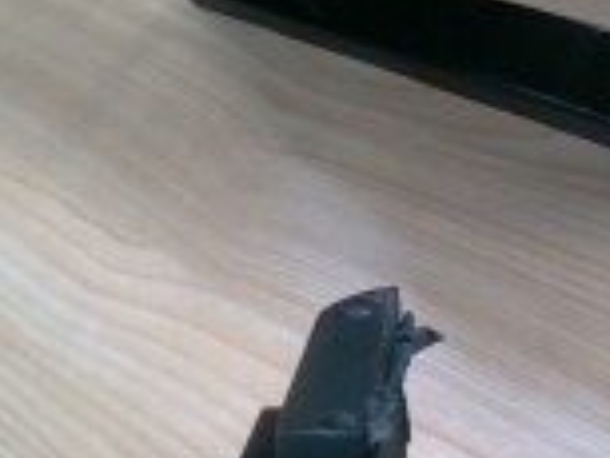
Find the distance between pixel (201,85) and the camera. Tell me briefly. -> Measured from the camera, pixel (201,85) is 324 mm away.
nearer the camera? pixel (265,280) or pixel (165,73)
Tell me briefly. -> In the comparison between pixel (265,280) and pixel (165,73), the closer to the camera is pixel (265,280).
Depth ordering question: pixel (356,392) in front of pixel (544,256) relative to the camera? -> yes
